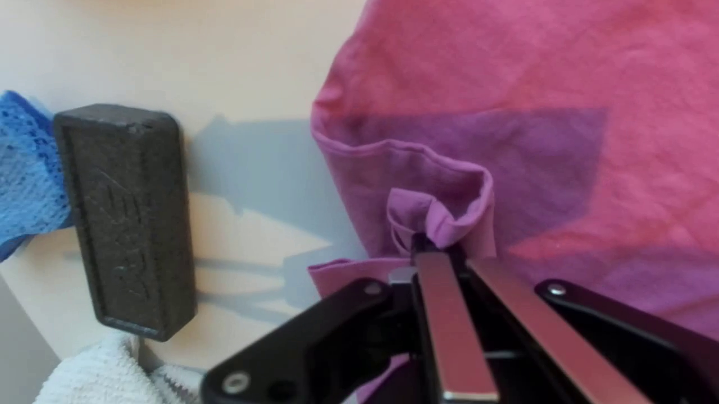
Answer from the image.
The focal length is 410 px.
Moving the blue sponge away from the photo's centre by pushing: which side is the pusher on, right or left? Right.
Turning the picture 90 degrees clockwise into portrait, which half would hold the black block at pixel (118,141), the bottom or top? Top.
